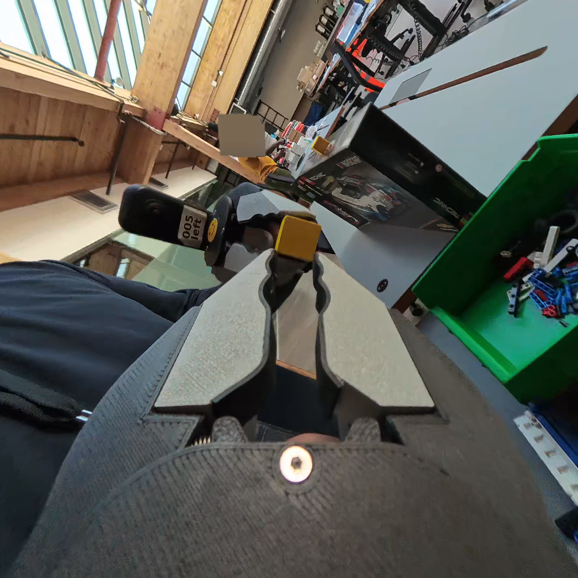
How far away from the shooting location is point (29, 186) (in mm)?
3199

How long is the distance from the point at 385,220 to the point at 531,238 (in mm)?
334

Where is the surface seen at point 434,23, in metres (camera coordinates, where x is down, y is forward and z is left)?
(-2.912, 2.789, -1.592)

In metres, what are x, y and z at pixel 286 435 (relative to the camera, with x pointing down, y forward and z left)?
(0.200, 0.372, 0.003)

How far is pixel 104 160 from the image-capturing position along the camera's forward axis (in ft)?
14.60

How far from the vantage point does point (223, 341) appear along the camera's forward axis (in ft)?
0.27

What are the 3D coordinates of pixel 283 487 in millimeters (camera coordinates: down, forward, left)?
(35, 48, 1)

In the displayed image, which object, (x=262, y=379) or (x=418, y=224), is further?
(x=418, y=224)

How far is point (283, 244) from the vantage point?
0.581 ft

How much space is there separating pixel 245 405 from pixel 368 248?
732 mm

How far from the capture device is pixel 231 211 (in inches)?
10.06

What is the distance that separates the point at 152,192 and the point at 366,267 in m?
0.58

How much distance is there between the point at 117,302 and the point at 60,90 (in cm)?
373.0

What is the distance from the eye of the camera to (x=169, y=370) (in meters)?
0.07

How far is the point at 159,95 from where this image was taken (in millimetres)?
4305

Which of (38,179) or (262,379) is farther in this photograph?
(38,179)

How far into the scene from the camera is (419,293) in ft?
1.52

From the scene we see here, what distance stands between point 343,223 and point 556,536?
3.335 ft

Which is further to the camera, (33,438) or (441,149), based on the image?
(441,149)

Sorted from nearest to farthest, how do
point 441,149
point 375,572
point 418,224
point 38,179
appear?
point 375,572 → point 418,224 → point 441,149 → point 38,179

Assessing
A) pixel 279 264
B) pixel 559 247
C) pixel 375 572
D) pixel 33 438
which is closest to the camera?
pixel 375 572

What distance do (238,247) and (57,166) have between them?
474.9 centimetres

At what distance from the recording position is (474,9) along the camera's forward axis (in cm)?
249.7
